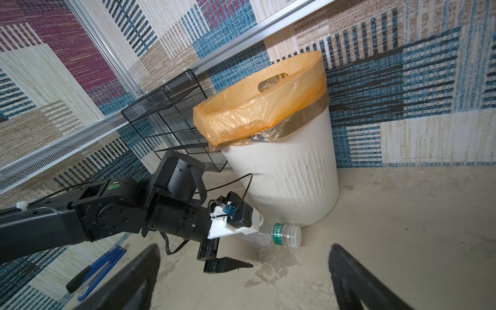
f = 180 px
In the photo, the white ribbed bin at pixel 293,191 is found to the right of the gripper.
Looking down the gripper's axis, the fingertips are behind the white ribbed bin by 19.9 centimeters.
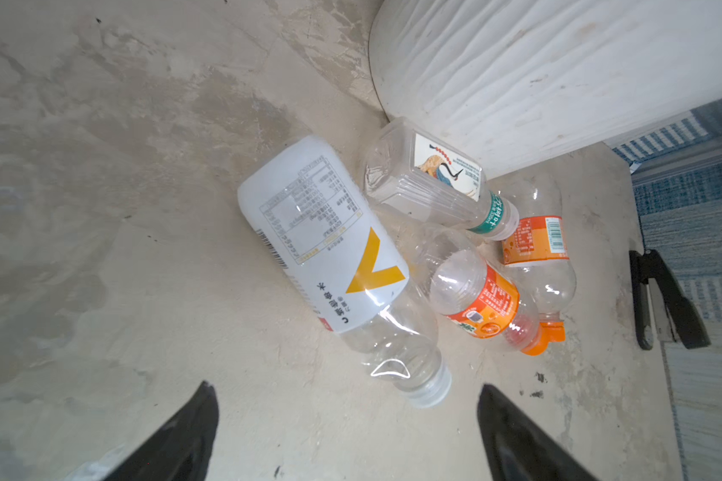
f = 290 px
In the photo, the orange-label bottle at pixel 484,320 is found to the right of the gripper.
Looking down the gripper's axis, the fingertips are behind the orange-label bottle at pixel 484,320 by 10.7 centimeters.
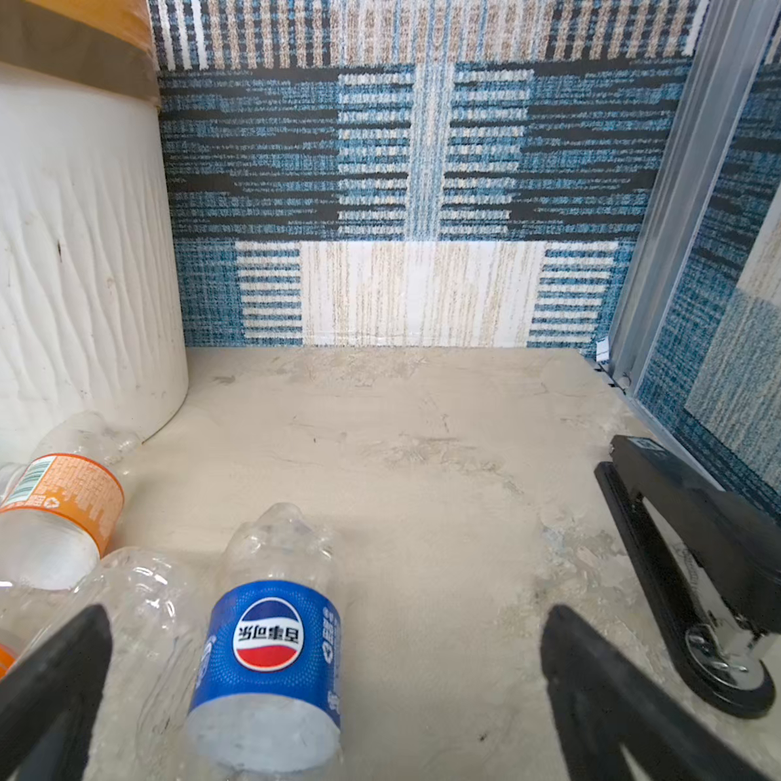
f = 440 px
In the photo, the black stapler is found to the right of the gripper.
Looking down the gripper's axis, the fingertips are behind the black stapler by 7.2 centimeters.
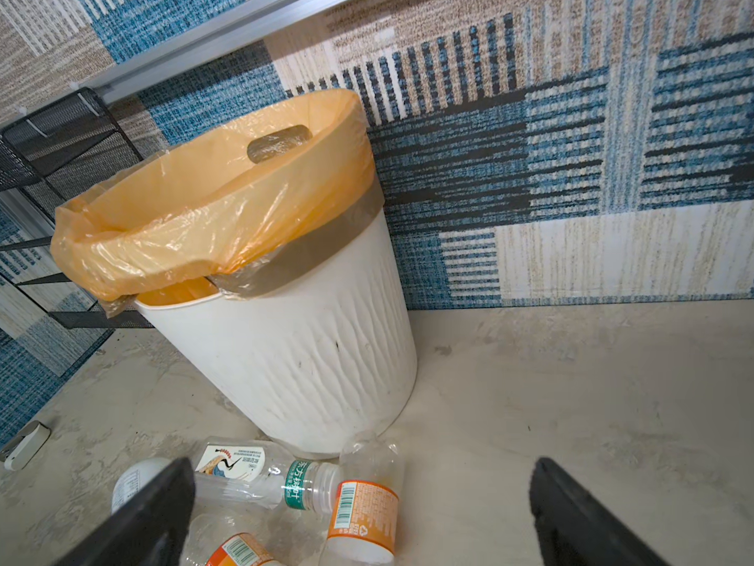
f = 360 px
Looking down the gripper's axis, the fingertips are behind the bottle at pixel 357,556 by 9.8 centimeters.
